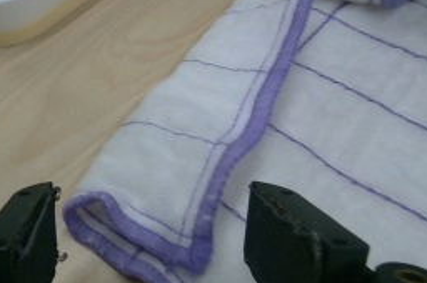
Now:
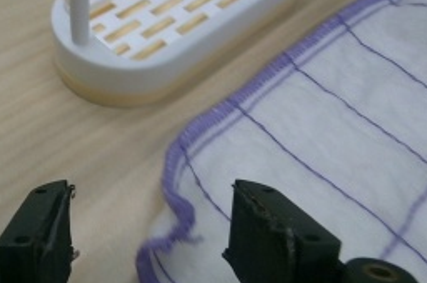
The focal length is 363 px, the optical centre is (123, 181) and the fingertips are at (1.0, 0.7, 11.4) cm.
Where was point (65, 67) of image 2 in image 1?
out of view
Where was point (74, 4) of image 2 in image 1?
out of view
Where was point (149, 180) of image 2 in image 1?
[26, 101]
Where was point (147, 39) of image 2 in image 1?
out of view
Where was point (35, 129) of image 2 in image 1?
out of view
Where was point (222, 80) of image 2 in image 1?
[96, 14]
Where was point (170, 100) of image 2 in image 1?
[48, 36]
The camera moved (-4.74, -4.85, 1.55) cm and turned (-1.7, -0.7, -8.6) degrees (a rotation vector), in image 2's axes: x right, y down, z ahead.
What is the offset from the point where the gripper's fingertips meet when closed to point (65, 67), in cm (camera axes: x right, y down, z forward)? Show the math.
Match in image 1: out of view, so can't triangulate
Depth by eye ≈ 16.1 cm
Right of the camera = (x − centre x) × depth / focal length = (65 − 123) × 16.1 / 363 = -2.6 cm
Down from the camera = (y − centre y) × depth / focal length = (67 − 181) × 16.1 / 363 = -5.1 cm
Offset = (right, down, depth) − fingertips = (-2.6, -5.1, 16.1) − (1.0, 0.7, 11.4) = (-3.6, -5.8, 4.7) cm
If I closed now, would that point be between the fingertips? no
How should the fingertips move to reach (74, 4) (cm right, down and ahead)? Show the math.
Match in image 1: out of view, so can't triangulate
Depth by eye ≈ 13.4 cm
Right of the camera = (x − centre x) × depth / focal length = (74 − 123) × 13.4 / 363 = -1.8 cm
Down from the camera = (y − centre y) × depth / focal length = (4 − 181) × 13.4 / 363 = -6.5 cm
Offset = (right, down, depth) − fingertips = (-1.8, -6.5, 13.4) − (1.0, 0.7, 11.4) = (-2.8, -7.2, 2.0) cm
If I closed now, would that point be between the fingertips? no
